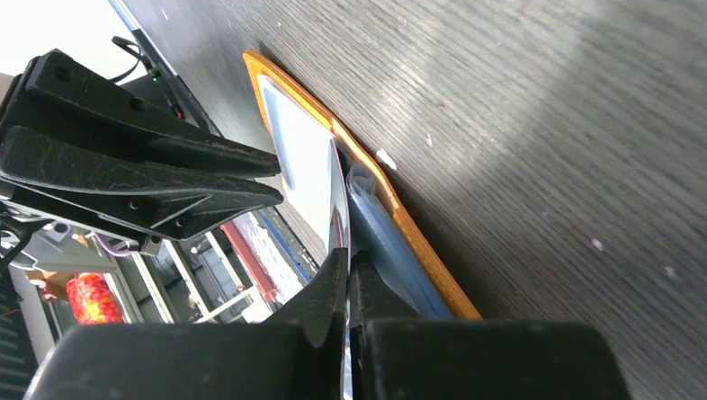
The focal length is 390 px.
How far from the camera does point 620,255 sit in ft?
0.23

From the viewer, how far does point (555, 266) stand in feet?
0.27

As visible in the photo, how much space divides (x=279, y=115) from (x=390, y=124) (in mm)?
77

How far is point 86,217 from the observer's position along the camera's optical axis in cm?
20.8

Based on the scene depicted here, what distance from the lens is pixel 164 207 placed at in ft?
0.72

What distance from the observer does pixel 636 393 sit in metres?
0.08

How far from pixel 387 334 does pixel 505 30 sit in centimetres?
5.6

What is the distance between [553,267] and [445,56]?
2.01 inches

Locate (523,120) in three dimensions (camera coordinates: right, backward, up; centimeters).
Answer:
(3.1, -7.2, 1.5)

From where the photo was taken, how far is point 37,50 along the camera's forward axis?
0.61 meters

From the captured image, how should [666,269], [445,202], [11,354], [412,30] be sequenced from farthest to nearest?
[11,354]
[445,202]
[412,30]
[666,269]

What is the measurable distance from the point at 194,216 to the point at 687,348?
0.754ft

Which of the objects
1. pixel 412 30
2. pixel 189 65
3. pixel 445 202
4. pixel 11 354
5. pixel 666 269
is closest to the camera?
pixel 666 269

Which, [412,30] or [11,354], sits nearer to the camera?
[412,30]

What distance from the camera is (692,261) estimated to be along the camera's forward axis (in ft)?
0.19

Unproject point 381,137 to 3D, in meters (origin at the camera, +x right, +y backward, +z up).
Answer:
(0.009, -0.119, 0.019)

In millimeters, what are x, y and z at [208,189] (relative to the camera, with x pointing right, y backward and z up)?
(-74, -198, 5)

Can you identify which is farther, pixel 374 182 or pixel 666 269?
pixel 374 182

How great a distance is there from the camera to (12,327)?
3.34 m

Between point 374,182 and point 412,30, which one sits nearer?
point 412,30

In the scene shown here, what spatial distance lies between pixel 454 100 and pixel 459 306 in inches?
2.40

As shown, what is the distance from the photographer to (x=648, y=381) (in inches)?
3.05

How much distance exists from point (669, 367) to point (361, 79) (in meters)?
0.10
